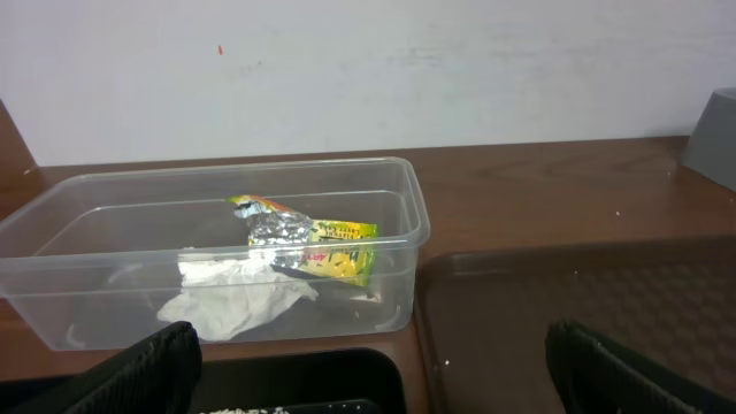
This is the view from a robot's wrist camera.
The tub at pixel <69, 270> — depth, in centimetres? 24.7 centimetres
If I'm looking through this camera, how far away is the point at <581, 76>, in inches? 22.2 inches
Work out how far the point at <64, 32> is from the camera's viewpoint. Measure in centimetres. 52.3 centimetres
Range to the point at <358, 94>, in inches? 22.7 inches
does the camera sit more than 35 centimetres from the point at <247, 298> No
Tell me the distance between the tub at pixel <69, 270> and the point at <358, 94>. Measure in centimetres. 43.4 centimetres
